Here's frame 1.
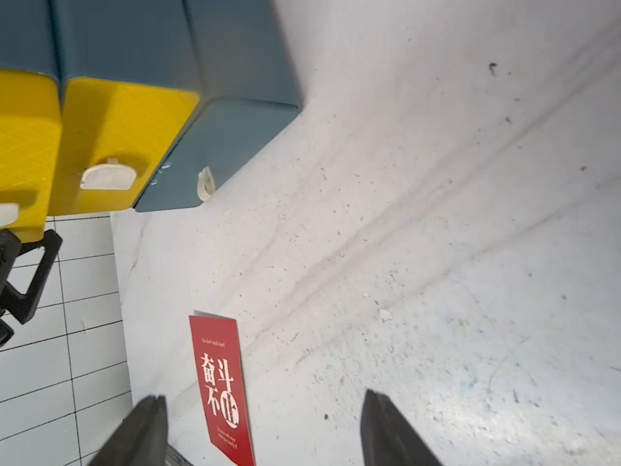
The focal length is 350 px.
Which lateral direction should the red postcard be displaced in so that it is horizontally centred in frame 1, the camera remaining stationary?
right
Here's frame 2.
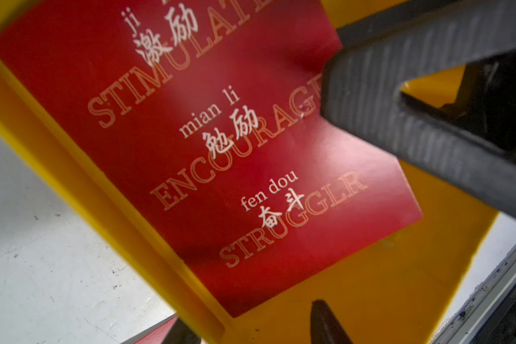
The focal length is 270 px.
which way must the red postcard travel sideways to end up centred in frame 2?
right
